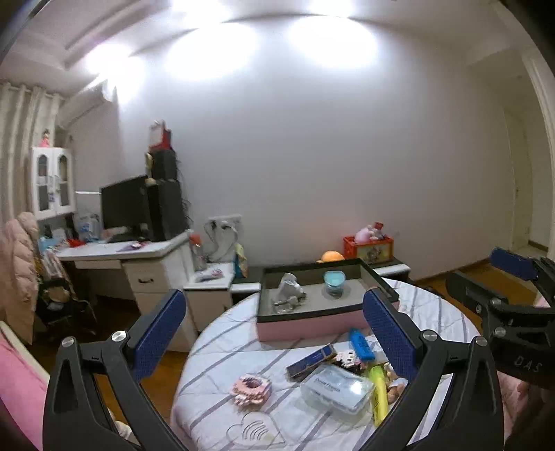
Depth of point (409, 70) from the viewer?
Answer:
Around 1211 millimeters.
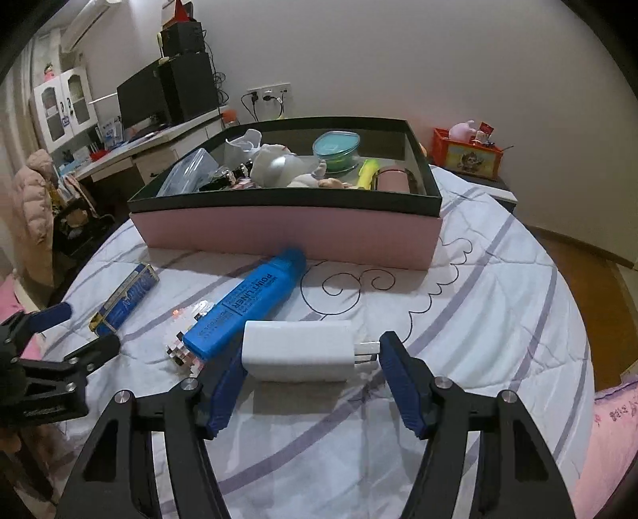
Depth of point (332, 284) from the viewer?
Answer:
Around 163 millimeters.
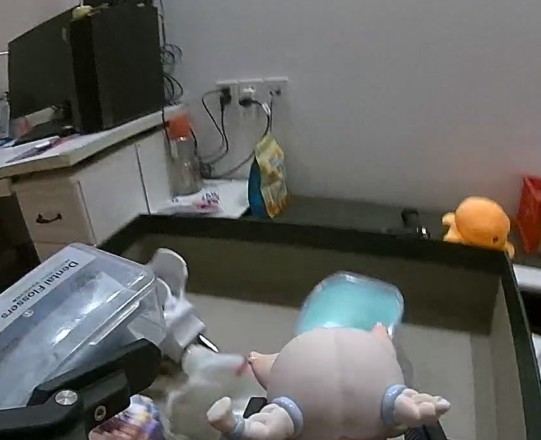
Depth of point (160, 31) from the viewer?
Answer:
Around 1219 millimeters.
